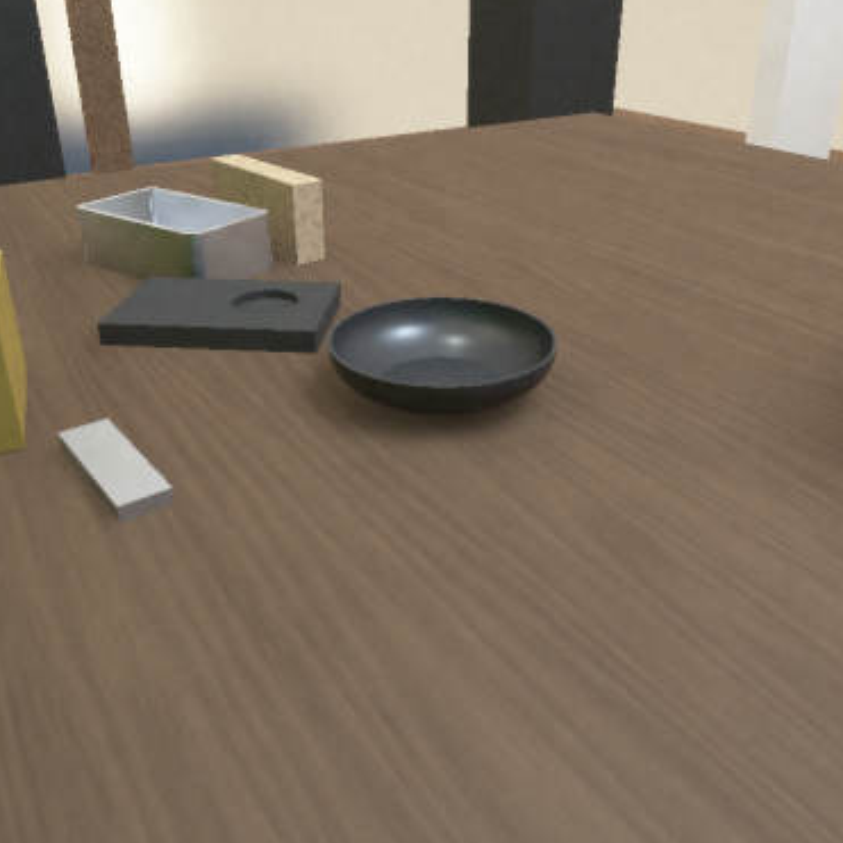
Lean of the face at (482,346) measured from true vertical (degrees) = 59°
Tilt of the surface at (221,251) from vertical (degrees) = 0°
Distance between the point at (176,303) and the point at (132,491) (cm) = 19 cm
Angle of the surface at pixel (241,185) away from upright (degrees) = 0°
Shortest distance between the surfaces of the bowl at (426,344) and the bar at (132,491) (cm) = 9 cm
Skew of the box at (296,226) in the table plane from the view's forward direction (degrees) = 40°
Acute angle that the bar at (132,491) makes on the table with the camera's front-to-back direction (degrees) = 38°
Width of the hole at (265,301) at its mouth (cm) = 4 cm
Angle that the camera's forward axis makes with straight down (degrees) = 62°
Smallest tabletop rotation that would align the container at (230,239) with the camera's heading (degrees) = 55°
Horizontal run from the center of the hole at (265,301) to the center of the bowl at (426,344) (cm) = 13 cm
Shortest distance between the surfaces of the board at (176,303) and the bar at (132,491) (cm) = 9 cm
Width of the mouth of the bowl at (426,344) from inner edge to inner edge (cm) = 10 cm
